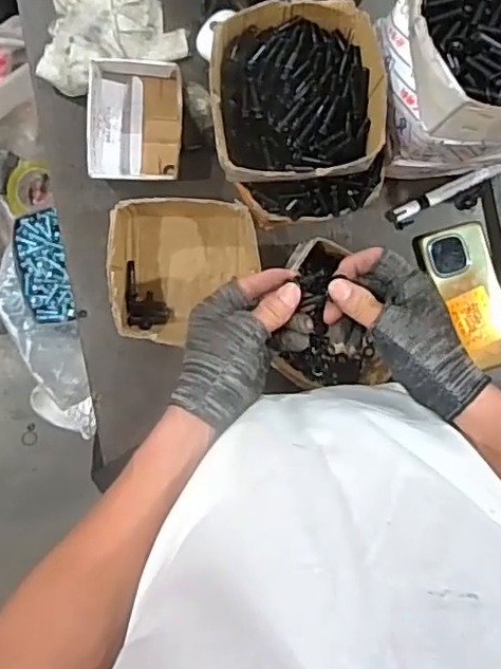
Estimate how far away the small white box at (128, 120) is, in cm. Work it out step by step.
Edges: (134, 60), (134, 181)
True size ≈ 12.5 cm
Apparent size = 181 − 60 = 121 px
Focal length ≈ 620 px
Distance = focal length × true size ÷ apparent size = 620 × 12.5 ÷ 121 = 64.0 cm
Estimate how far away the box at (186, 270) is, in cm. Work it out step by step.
Edges: (106, 266), (261, 266)
True size ≈ 16.2 cm
Apparent size = 261 − 106 = 155 px
Distance = focal length × true size ÷ apparent size = 620 × 16.2 ÷ 155 = 64.8 cm
